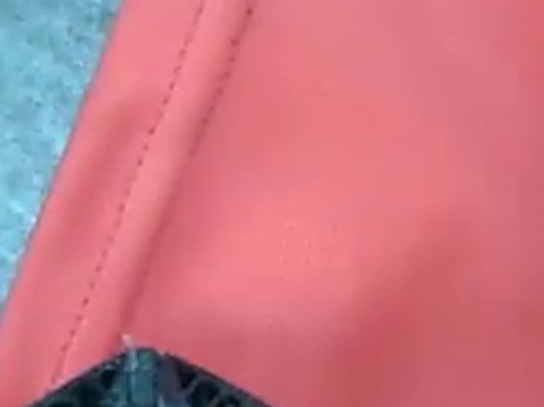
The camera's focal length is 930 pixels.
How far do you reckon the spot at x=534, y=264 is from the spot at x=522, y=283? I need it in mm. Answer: 3 mm
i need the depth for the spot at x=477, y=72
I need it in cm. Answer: 14.0 cm
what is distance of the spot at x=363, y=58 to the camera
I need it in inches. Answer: 5.4 in
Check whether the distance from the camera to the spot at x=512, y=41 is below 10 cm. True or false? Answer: False
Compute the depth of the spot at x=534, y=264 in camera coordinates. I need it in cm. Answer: 14.1 cm
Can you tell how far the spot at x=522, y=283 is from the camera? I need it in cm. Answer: 14.1 cm
